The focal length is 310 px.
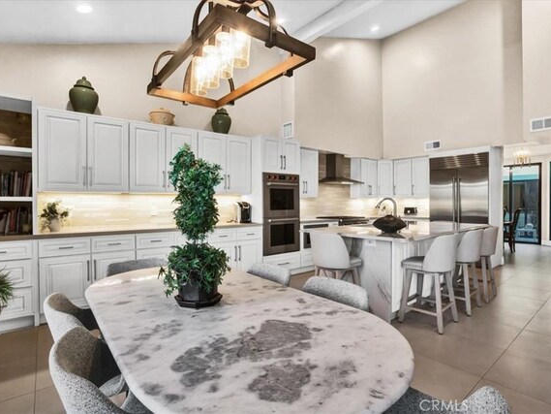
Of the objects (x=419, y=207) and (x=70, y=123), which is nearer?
(x=70, y=123)

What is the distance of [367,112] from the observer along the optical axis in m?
7.11

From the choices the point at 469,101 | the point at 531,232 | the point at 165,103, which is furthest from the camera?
the point at 531,232

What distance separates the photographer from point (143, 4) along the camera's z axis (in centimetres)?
345

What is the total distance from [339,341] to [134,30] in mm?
4522

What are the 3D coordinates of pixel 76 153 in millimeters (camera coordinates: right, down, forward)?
(-2290, -615, 3639)

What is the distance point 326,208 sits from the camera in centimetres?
675

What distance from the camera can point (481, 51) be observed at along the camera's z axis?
5.76 metres

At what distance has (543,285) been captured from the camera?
180 inches

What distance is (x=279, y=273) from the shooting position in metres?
2.02

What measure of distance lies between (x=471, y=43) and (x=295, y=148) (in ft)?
13.3

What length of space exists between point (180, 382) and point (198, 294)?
593 millimetres

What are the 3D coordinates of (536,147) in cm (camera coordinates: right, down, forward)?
(720, -162, 831)

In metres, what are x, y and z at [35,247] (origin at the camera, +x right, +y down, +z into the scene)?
(-2.45, 0.42, 3.23)

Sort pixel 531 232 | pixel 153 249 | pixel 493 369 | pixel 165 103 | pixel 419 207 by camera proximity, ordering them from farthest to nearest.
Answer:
pixel 531 232 → pixel 419 207 → pixel 165 103 → pixel 153 249 → pixel 493 369

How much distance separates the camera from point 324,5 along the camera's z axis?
456 cm

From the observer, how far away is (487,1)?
5.62 meters

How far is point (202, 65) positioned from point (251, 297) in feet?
5.03

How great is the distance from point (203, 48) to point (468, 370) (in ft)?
9.67

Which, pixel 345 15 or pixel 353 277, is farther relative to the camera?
pixel 345 15

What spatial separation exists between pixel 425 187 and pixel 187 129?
5.10 m

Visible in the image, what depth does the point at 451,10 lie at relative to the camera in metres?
6.12

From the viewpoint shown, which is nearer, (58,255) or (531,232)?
(58,255)
